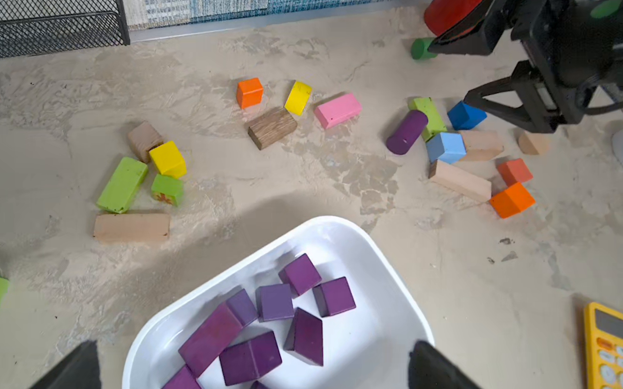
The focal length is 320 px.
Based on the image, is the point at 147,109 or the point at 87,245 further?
the point at 147,109

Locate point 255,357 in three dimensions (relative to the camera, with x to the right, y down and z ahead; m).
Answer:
(-0.052, 0.135, 0.285)

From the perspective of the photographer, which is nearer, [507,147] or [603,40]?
[603,40]

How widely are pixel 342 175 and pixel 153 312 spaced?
26.3 centimetres

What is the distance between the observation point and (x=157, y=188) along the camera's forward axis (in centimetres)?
31.1

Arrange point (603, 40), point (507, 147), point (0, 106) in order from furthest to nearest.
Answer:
point (507, 147) → point (0, 106) → point (603, 40)

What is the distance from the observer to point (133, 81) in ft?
1.240

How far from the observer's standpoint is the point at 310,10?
54.9 centimetres

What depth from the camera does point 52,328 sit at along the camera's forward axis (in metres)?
0.265

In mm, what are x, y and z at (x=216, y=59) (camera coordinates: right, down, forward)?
(-138, -183, 428)

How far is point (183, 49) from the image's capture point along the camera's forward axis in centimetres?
41.9

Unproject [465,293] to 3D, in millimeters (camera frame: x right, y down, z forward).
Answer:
(170, 105, 404)

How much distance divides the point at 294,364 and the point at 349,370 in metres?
0.056

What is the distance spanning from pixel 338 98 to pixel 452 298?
26.5 centimetres

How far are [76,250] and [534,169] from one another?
0.597 metres

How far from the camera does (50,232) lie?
0.289 metres

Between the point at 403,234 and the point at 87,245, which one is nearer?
the point at 87,245

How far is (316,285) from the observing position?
13.26 inches

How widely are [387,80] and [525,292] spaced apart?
30.9cm

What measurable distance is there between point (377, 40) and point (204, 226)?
39.6 cm

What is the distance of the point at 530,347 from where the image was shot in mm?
404

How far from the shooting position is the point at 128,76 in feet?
1.240

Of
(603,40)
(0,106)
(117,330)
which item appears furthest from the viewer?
(0,106)
